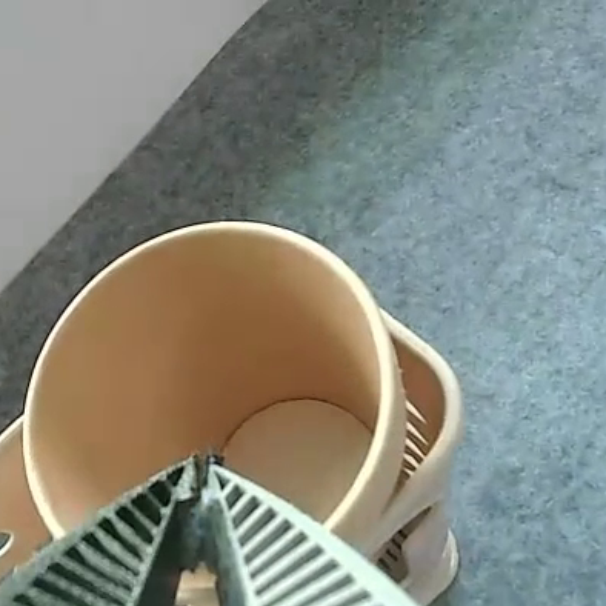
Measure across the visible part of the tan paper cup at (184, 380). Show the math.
Actual size ≈ 7.5 cm
Endpoints: (33, 371), (402, 393)
Apparent size = √((402 − 33)² + (393 − 371)²) = 370 px
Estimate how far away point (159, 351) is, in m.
0.170
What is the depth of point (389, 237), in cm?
34.6
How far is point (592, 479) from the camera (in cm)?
27.0
